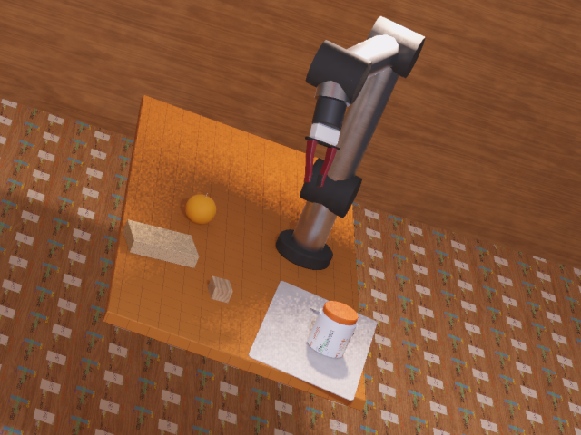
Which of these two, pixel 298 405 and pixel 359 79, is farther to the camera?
pixel 298 405

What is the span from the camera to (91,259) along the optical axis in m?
6.711

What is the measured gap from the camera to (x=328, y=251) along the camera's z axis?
18.055 feet

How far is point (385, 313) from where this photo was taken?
7181 millimetres

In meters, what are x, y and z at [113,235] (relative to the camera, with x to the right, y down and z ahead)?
(-0.547, 0.055, 6.924)

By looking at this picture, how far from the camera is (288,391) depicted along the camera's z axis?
6.428m

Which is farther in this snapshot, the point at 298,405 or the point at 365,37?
the point at 365,37

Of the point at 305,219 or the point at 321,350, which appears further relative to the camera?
the point at 305,219

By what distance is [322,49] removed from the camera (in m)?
5.096

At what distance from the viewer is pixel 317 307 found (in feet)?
17.280

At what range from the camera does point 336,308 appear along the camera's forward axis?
504.2 centimetres

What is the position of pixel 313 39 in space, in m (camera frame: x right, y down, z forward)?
(0.079, -0.606, 7.629)

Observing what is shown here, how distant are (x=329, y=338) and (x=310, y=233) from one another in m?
0.481

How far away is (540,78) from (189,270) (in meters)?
2.921

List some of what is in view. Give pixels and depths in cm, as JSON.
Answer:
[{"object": "jar", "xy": [332, 330], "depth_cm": 501.5}]

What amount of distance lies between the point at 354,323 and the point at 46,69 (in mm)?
2782

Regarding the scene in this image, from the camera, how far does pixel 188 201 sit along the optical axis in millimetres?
5426

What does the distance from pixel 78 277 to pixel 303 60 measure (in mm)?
1461
